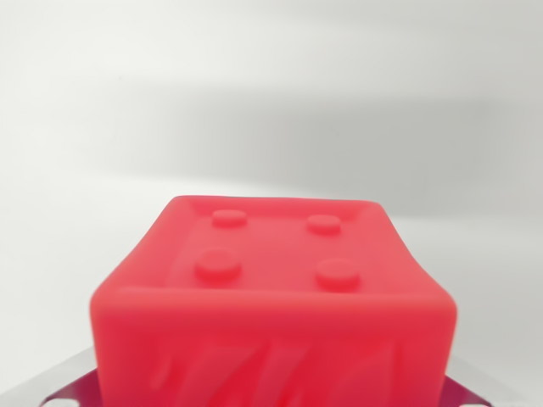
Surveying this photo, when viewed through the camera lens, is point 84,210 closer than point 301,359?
No

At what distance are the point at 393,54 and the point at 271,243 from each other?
0.159 meters

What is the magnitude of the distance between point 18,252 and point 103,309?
213mm

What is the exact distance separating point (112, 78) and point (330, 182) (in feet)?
0.401

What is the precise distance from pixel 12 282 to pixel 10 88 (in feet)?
0.357

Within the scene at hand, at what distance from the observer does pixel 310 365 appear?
6.9cm

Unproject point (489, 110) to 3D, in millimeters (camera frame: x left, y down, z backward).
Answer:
(-106, -48, -218)

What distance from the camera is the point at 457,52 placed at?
210 millimetres

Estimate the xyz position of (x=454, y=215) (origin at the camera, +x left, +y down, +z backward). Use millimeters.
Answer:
(-95, 6, -234)

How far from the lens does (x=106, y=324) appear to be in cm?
6.5

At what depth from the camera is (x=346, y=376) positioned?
70 millimetres

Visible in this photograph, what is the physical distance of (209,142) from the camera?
0.732 feet

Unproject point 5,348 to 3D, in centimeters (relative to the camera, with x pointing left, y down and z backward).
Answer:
(16.4, 8.7, -26.0)

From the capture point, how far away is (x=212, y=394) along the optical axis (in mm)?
70

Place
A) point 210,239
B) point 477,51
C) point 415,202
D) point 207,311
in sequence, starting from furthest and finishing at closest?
point 415,202 → point 477,51 → point 210,239 → point 207,311

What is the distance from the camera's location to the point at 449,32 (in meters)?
0.207

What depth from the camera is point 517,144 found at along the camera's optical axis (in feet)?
0.730

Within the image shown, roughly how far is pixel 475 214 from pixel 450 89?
0.069 meters

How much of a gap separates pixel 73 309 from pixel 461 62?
0.250 metres

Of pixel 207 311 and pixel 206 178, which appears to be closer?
pixel 207 311

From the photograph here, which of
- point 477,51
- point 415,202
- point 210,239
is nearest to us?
point 210,239

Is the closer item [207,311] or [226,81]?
[207,311]

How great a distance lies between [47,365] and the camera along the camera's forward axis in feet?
0.863
